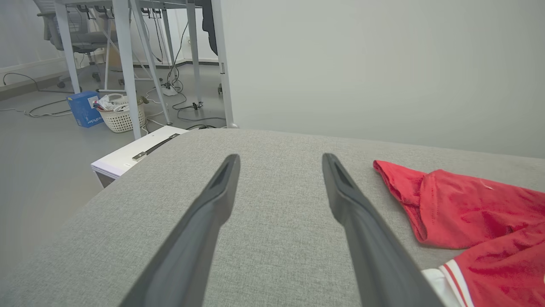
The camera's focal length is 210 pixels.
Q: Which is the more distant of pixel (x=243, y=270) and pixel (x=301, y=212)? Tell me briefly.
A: Looks like pixel (x=301, y=212).
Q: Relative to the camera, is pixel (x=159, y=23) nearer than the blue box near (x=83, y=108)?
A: no
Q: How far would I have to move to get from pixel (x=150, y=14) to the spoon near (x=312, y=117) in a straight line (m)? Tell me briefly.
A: This photo doesn't show any spoon.
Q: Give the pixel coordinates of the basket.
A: (x=116, y=117)
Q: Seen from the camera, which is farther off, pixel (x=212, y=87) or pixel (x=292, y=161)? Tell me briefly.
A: Pixel (x=212, y=87) is further away.
